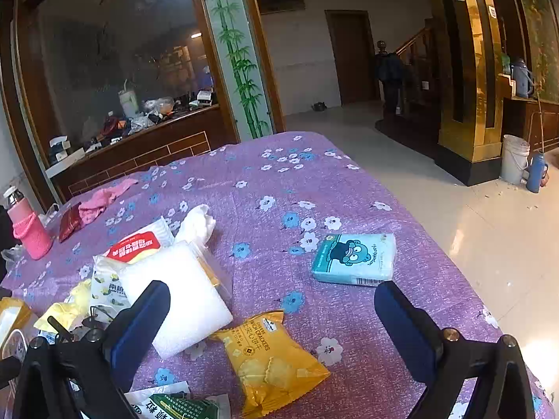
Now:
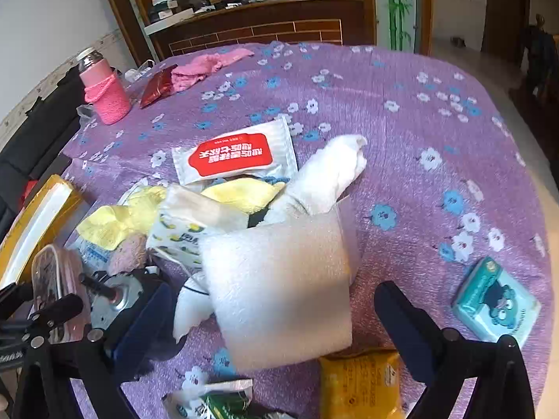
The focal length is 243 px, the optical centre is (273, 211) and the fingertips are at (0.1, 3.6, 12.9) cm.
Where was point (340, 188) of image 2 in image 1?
[201, 240]
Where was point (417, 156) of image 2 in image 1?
[257, 205]
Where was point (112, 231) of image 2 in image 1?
[63, 320]
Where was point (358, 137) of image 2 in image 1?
[205, 207]
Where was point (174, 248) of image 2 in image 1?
[107, 305]
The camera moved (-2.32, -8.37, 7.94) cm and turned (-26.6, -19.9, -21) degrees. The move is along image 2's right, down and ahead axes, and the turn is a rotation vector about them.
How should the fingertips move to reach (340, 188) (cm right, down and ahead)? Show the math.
Same point in image 1: (201, 240)
Lens distortion: small
With the camera's turn undone = (201, 240) rotated by (26.6, 19.9, 21) degrees = (301, 113)
Parallax in y = 113 - 188 = -75 px
Pixels from centre = 113 - 211 = -98 px
Depth = (focal length * move down - pixels from centre * move ahead) / parallax = (243 * (-8.37) - (-98) * 7.94) / (-75) = (-2033.91 - (-778.12)) / (-75) = -1255.79 / (-75) = 16.7 cm
Right of the camera ~ 4.8 cm
Down from the camera ~ -1.6 cm
Offset = (right, down, depth) - fingertips = (4.8, -1.6, 16.7) - (0.1, 3.6, 12.9) = (4.7, -5.2, 3.8) cm
Between the fingers? no
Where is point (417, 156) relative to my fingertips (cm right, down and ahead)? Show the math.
Same point in image 1: (257, 205)
Lens distortion: too large to triangulate
Estimated depth ~ 20.3 cm
Right of the camera ~ 14.2 cm
Down from the camera ~ -5.4 cm
Offset = (right, down, depth) - fingertips = (14.2, -5.4, 20.3) - (0.1, 3.6, 12.9) = (14.1, -9.0, 7.4) cm
Between the fingers? no
